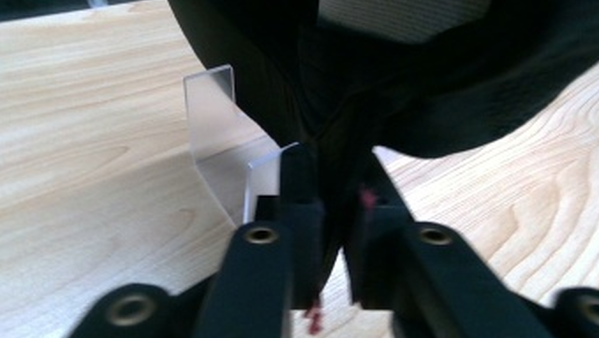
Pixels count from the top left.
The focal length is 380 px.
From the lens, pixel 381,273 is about 9 cm away.
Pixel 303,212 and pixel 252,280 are 2 cm apart.
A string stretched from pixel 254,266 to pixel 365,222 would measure 3 cm.
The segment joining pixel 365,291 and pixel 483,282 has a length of 3 cm.
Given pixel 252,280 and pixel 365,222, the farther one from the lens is pixel 365,222.
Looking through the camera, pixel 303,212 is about 8 cm away.
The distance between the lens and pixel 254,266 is 6 cm.
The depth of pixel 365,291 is 9 cm.
